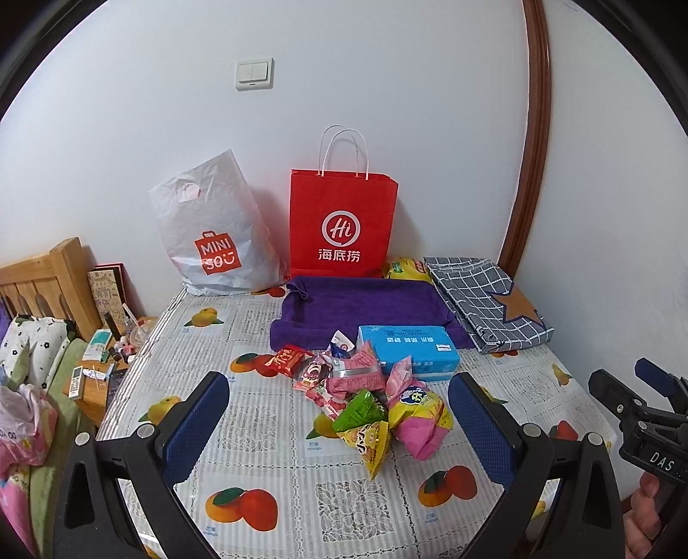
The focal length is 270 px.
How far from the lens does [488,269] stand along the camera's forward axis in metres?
0.664

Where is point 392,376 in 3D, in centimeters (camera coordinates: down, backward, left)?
(10.3, -33.6, -7.1)

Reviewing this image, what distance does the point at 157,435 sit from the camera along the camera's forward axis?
0.059 m

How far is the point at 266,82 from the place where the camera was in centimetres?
43.6

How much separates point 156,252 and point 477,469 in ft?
2.934

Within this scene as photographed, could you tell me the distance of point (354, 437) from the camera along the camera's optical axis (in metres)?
0.269

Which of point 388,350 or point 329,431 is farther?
point 388,350

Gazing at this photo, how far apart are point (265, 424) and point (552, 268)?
31.93 inches

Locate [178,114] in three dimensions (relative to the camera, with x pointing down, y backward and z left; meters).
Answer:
(-0.457, -0.438, 0.395)

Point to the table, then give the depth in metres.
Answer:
(267,481), 0.244 metres

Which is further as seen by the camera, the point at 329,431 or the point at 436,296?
the point at 436,296

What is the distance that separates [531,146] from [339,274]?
708 millimetres

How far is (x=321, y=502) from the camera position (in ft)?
0.750

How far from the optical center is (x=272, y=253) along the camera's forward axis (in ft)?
1.953

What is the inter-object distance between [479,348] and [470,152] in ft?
1.715

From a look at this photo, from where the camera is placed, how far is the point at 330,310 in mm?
559

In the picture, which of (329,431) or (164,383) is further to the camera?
(164,383)

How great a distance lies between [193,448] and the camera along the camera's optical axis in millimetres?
70

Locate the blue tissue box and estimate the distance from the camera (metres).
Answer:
(409,351), 0.381 metres
